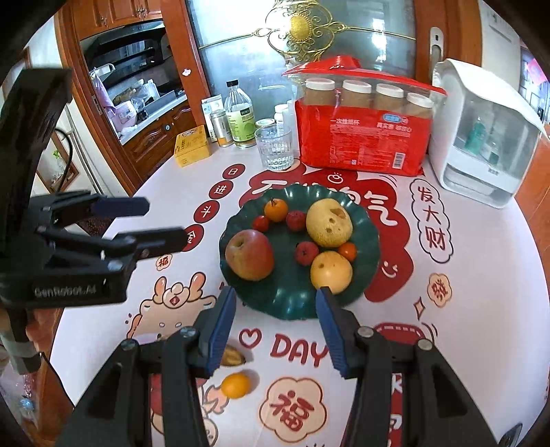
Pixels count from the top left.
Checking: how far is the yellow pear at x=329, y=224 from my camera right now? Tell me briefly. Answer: 26.8 cm.
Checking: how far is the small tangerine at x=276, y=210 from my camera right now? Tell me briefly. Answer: 33.8 cm.
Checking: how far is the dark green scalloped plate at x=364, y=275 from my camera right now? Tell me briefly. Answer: 25.7 cm.
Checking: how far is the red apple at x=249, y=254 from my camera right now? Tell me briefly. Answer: 26.0 cm.
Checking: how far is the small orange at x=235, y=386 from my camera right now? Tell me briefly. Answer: 19.1 cm.
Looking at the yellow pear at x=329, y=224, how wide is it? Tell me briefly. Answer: The yellow pear at x=329, y=224: about 6.5 cm.
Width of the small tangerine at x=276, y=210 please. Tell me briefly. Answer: About 3.9 cm across.
